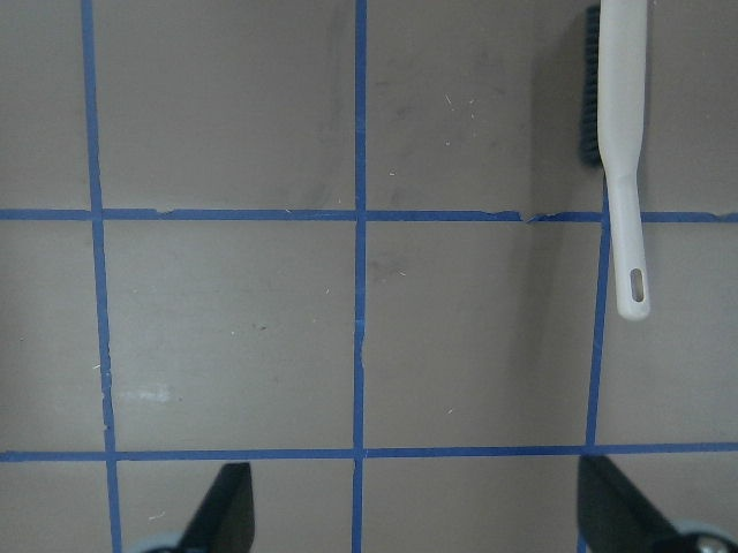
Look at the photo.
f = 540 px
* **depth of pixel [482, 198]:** 50.6 cm
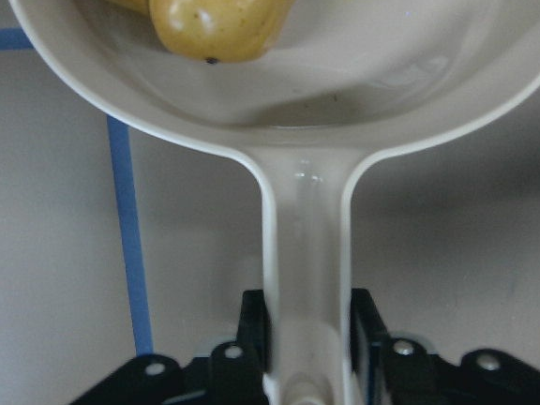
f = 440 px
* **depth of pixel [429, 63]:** 21.1 cm
